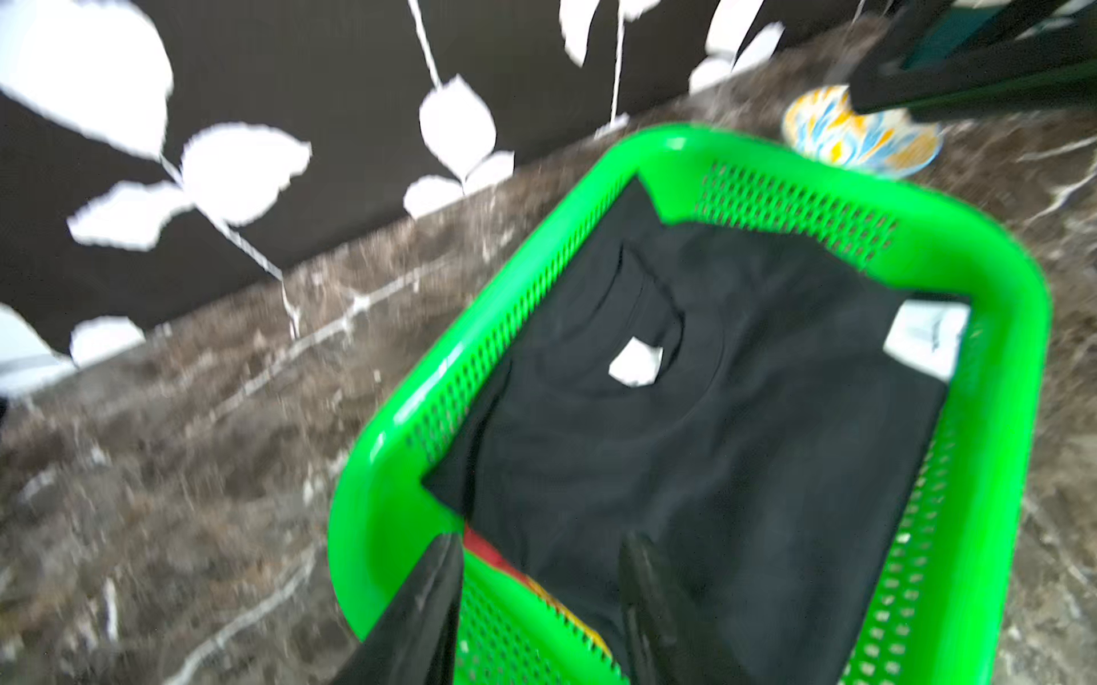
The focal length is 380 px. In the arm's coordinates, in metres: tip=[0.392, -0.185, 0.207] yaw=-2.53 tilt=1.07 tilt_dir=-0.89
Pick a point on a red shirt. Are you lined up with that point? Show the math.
Red shirt: at (483, 543)
Where the gripper would land if lowered straight down: (573, 584)
Gap right in the image ~ -0.056 m
Gap up in the image ~ 0.022 m
Image right, in the arm's axes = (cos(yaw), sin(yaw)) = (cos(-2.53), sin(-2.53)) = (-0.819, -0.574)
Image up, in the arm's axes = (-sin(yaw), cos(yaw)) = (0.574, -0.819)
Move = gap right * image right + gap up * image up = -0.056 * (-0.819, -0.574) + 0.022 * (0.574, -0.819) = (0.058, 0.014) m
Target = tip + move = (0.392, -0.185) + (0.058, 0.014) = (0.450, -0.171) m
Distance to move = sqrt(0.058**2 + 0.014**2) = 0.060 m
Lined up (within 0.02 m)? 0.060 >= 0.02, so no
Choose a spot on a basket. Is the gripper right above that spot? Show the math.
Basket: at (676, 141)
Where the gripper would land if lowered straight down: (573, 584)
Gap right in the image ~ 0.093 m
Gap up in the image ~ 0.258 m
Image right, in the arm's axes = (cos(yaw), sin(yaw)) = (cos(-2.53), sin(-2.53)) = (-0.819, -0.574)
Image up, in the arm's axes = (-sin(yaw), cos(yaw)) = (0.574, -0.819)
Move = gap right * image right + gap up * image up = 0.093 * (-0.819, -0.574) + 0.258 * (0.574, -0.819) = (0.072, -0.265) m
Target = tip + move = (0.392, -0.185) + (0.072, -0.265) = (0.464, -0.450) m
Distance to move = sqrt(0.072**2 + (-0.265)**2) = 0.275 m
Lined up (within 0.02 m)? 0.275 >= 0.02, so no
